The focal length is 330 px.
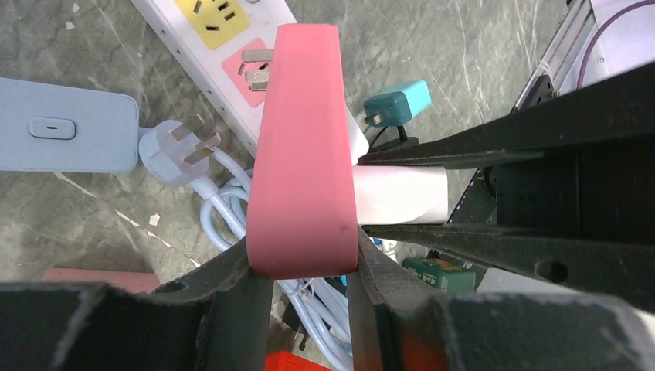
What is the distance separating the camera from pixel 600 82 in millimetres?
108

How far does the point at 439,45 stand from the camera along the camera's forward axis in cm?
35.6

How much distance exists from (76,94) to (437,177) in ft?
0.60

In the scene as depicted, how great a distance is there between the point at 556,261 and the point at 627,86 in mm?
61

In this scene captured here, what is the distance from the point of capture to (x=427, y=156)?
0.14m

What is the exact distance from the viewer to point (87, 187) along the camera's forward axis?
19.9 cm

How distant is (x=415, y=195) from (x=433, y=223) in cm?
1.6

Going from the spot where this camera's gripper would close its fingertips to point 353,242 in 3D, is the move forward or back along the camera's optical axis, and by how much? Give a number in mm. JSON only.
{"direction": "back", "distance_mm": 59}

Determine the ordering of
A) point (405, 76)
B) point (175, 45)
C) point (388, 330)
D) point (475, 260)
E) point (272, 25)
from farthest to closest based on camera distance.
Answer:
1. point (405, 76)
2. point (272, 25)
3. point (175, 45)
4. point (475, 260)
5. point (388, 330)

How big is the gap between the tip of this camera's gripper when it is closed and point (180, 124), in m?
0.10

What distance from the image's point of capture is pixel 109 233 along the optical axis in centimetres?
20.8

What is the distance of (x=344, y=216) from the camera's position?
0.09 meters

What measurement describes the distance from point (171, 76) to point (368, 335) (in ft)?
0.69

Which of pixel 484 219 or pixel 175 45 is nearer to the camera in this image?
pixel 175 45

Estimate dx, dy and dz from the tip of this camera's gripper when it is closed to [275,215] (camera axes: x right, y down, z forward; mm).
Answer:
(-8, -10, -60)

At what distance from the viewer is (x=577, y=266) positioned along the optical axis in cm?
11.1

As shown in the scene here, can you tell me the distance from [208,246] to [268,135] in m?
0.16

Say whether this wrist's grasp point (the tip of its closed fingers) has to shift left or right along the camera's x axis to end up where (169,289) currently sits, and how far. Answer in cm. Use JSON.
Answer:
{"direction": "left", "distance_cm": 2.9}

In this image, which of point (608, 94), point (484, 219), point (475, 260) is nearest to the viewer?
point (608, 94)

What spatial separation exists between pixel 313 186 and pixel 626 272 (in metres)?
0.10

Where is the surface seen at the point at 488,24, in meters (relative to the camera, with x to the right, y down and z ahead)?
(0.197, -0.199, 0.402)

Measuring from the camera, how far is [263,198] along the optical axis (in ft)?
0.30

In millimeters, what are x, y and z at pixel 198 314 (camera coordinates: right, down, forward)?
(-22, 22, 57)

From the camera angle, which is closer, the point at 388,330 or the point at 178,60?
the point at 388,330

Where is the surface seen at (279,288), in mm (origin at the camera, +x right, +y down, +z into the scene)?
(-39, 84, 279)

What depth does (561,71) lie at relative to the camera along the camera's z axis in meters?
0.52

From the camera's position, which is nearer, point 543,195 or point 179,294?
point 179,294
